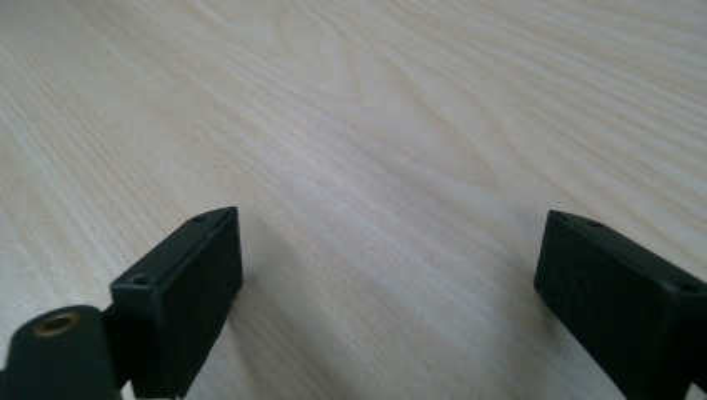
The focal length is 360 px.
Q1. How far from the camera would you say point (641, 99) is (inches)?
A1. Roughly 5.3 inches.

Q2. For the log: distance between point (64, 272) and point (369, 89) (inches)?
A2. Somewhere around 4.5 inches.

Q3. quick q: point (135, 117) under 10 inches from the cam?
A3. Yep.

